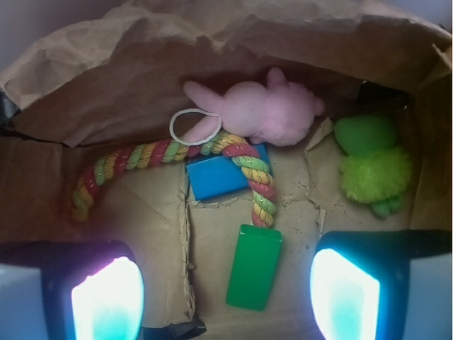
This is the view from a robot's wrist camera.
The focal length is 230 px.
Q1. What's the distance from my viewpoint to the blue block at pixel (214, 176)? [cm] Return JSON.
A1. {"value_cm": 17}

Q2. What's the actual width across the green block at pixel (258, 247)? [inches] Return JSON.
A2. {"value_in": 1}

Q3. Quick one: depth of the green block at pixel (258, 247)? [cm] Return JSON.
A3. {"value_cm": 17}

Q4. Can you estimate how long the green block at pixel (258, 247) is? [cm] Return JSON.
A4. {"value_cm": 6}

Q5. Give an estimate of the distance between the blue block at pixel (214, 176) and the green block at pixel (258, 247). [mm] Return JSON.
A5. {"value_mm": 60}

